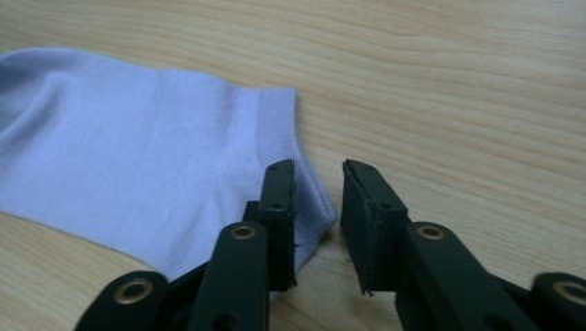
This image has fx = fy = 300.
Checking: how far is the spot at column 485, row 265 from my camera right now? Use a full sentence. Judging by eye, the spot at column 485, row 265 is 103 mm from the camera.
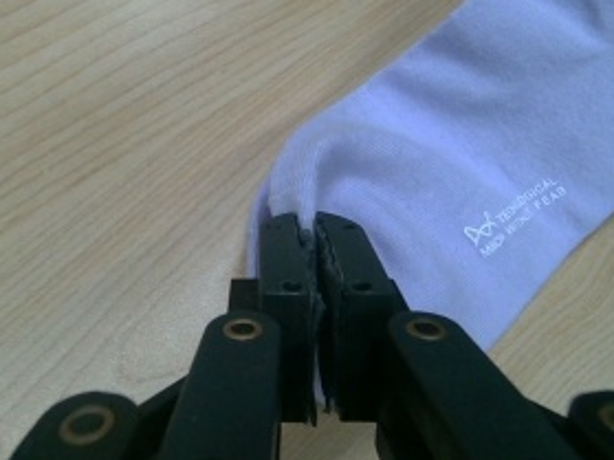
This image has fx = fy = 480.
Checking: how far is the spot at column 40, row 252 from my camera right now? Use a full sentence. Judging by eye, the spot at column 40, row 252 is 132 mm from the camera.
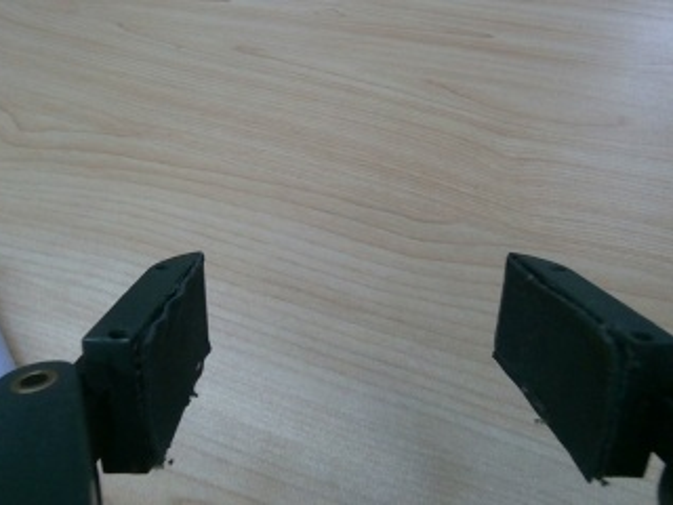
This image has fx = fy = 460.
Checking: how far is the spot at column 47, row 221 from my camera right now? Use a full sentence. Judging by eye, the spot at column 47, row 221 is 189 mm from the camera.
